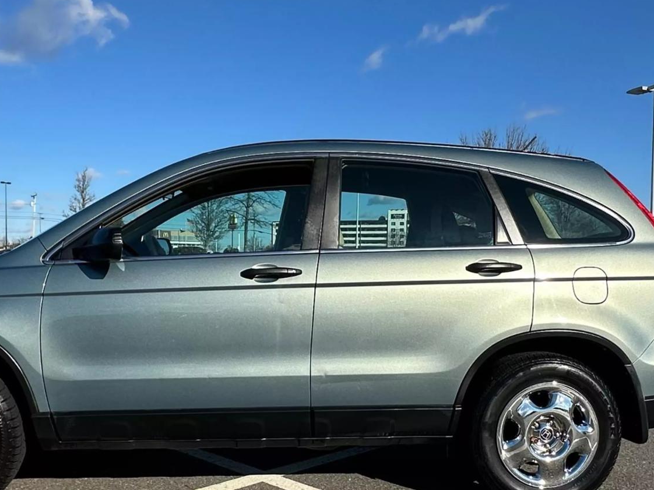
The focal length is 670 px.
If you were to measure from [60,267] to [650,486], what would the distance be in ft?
11.1

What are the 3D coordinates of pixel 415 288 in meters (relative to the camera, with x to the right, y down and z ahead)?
(0.43, 0.22, 3.28)

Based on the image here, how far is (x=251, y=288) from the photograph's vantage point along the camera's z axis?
3208 millimetres

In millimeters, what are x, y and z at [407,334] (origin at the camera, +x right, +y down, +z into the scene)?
(388, 441, 3273)

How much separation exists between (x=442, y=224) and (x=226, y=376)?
4.38 ft

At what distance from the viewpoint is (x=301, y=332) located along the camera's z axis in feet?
10.6

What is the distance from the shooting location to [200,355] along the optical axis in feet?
10.4

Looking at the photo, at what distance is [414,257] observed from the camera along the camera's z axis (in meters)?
3.33

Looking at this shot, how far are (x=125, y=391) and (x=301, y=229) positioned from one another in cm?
117

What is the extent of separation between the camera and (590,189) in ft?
11.9

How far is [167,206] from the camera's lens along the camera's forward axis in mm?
3429

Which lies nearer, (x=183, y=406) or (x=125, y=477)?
(x=183, y=406)

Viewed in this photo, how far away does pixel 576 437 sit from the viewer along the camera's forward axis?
3.34 meters

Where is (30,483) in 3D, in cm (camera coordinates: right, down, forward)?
(-166, 133, 359)

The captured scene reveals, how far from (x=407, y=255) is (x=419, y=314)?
0.98 ft

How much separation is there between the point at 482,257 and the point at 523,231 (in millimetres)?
273

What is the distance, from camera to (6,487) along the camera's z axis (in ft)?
11.0

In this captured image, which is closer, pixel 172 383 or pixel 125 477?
pixel 172 383

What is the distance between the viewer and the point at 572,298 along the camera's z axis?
3.36 metres

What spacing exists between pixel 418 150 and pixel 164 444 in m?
1.99
